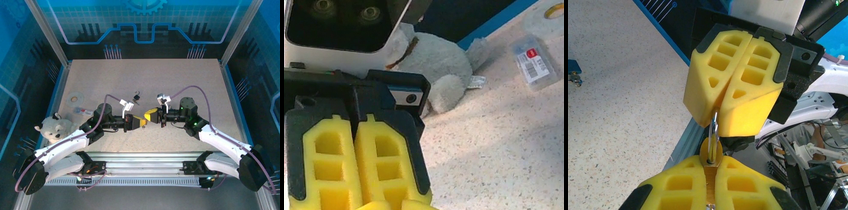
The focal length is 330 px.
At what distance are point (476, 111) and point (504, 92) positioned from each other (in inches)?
2.03

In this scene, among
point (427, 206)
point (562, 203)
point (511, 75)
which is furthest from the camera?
point (511, 75)

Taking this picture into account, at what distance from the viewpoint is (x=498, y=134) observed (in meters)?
0.461

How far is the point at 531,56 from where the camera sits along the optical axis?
0.513 meters

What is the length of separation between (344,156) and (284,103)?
0.041 m

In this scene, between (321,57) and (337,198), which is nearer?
(337,198)

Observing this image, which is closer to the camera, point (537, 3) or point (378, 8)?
point (378, 8)

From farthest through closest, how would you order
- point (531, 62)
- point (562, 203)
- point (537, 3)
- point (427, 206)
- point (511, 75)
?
point (537, 3), point (511, 75), point (531, 62), point (562, 203), point (427, 206)

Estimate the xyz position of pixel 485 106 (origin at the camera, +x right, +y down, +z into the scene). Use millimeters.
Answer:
(92, 1, 520)

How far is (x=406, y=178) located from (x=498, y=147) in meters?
0.333

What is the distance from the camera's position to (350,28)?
127mm

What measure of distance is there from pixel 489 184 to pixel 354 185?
318mm

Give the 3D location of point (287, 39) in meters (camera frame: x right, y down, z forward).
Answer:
(-0.054, -0.026, 0.125)

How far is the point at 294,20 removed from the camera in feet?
0.387

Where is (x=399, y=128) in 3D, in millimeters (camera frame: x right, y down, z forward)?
(-11, 10, 143)

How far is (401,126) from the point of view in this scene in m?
0.144

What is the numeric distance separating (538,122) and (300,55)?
36.2 centimetres

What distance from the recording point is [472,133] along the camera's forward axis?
0.490 meters

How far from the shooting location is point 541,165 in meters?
0.391

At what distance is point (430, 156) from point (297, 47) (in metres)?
0.392

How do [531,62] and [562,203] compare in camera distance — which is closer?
[562,203]

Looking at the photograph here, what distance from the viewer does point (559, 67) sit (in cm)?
49.0

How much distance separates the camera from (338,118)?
0.133m
